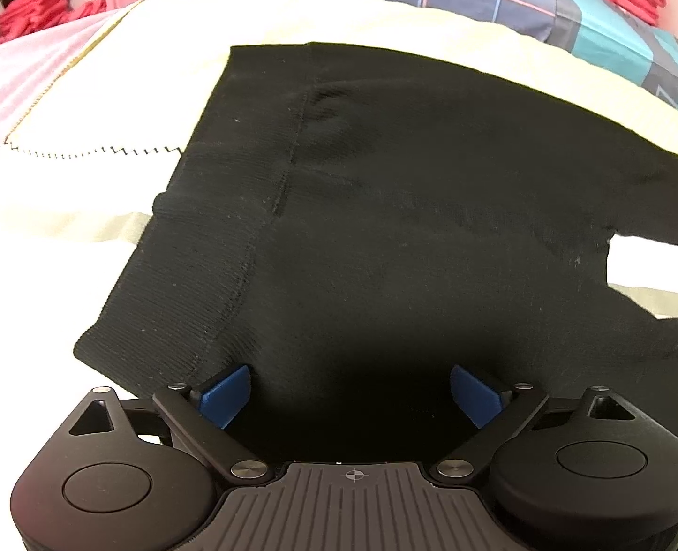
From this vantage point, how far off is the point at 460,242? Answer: 17.4 cm
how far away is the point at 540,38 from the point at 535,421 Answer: 86.0 cm
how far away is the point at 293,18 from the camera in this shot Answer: 25.1 cm
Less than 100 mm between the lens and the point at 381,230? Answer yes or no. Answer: no
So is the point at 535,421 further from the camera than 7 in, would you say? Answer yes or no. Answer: no
